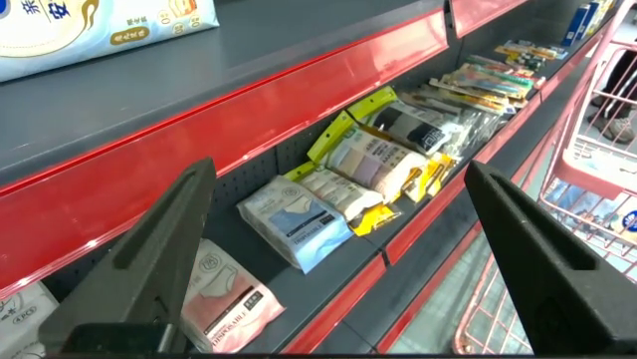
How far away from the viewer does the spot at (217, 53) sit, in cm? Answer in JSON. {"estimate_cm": 21.7}
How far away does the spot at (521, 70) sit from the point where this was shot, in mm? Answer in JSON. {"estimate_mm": 1151}
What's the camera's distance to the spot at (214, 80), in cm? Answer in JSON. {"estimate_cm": 18.6}
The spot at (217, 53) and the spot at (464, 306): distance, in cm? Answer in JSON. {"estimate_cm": 109.6}
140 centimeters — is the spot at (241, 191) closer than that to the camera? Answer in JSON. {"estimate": true}
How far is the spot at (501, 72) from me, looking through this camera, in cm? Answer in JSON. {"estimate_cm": 112.4}
